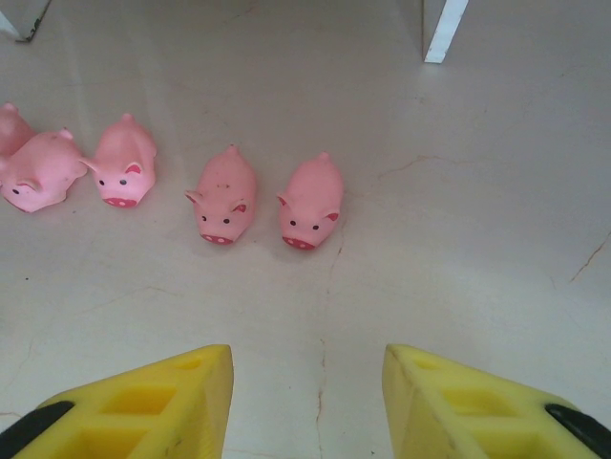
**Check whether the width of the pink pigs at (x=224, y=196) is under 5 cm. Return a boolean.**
True

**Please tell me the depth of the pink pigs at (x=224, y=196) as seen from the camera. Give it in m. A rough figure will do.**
0.19 m

